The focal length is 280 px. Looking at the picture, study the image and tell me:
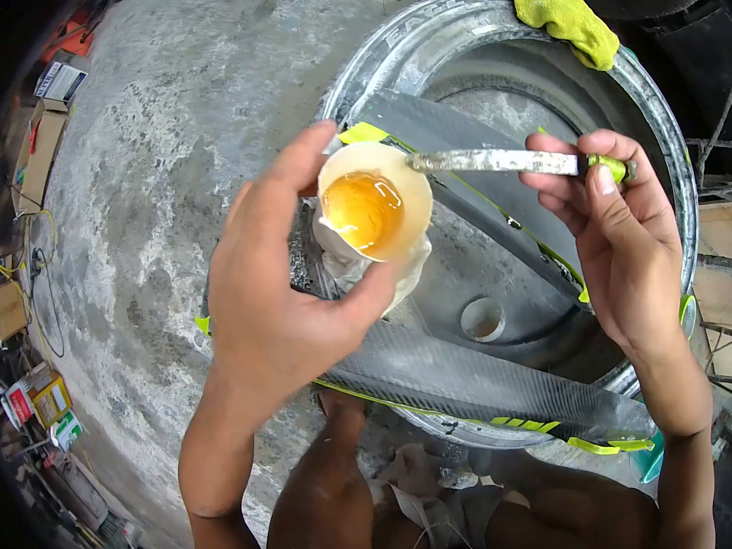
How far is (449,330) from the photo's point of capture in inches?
18.92

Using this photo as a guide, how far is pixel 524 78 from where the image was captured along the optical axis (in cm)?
38.5

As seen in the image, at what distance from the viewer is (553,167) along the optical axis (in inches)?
4.94

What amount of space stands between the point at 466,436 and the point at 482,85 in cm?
56.1

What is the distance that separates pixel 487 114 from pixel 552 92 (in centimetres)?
16.6

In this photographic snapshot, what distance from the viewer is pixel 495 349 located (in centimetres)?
48.5

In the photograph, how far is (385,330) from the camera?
238 mm

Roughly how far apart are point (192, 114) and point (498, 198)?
60.1 cm

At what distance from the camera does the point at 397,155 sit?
15.2 cm

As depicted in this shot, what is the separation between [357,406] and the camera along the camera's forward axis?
43.7 cm

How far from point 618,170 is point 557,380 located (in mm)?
247

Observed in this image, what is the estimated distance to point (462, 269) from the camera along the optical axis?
49.1 centimetres

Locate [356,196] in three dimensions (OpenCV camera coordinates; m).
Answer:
(-0.008, -0.055, 0.193)

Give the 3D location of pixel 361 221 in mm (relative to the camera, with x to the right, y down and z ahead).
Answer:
(-4, -37, 195)

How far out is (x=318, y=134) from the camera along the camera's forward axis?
11.7 centimetres

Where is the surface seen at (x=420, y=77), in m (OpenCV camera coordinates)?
(0.046, -0.192, 0.220)
